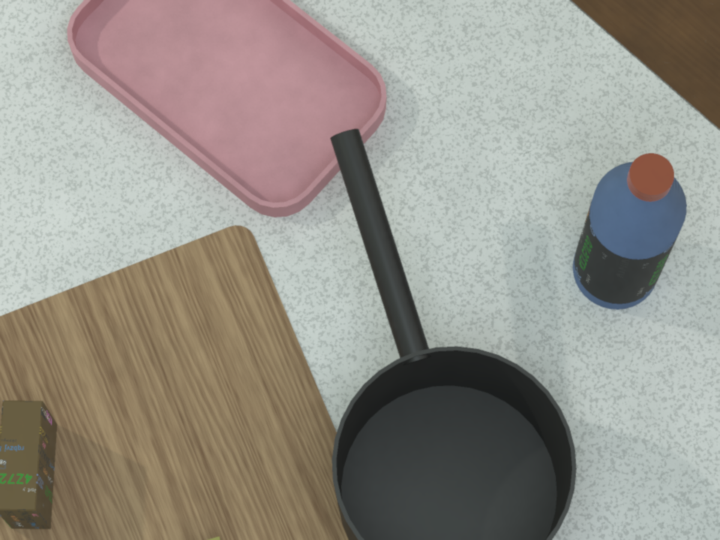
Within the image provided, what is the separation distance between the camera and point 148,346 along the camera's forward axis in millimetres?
1552

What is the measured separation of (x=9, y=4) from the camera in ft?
5.375

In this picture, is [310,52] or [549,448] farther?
[310,52]

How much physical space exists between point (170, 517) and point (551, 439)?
28.5cm

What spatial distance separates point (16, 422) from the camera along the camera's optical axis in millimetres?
1459

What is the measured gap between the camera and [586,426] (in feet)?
5.031

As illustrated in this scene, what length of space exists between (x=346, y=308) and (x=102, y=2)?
0.320 meters

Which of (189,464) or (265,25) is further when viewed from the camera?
(265,25)

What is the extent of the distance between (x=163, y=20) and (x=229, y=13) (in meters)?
0.052

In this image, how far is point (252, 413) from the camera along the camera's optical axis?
1536mm

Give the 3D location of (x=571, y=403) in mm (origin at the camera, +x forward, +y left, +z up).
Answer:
(1539, -159, -100)

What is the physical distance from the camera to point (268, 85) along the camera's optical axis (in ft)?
5.294

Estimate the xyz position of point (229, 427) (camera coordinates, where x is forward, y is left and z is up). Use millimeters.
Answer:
(1533, 98, -117)

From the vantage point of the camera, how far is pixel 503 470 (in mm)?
1518

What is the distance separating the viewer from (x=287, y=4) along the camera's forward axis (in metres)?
1.613

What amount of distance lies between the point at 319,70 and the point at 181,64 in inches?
4.26

